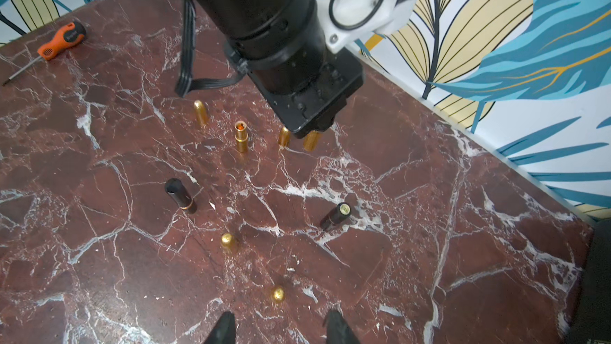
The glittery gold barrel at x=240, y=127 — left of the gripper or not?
Yes.

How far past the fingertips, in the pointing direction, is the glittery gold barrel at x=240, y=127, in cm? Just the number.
28.0

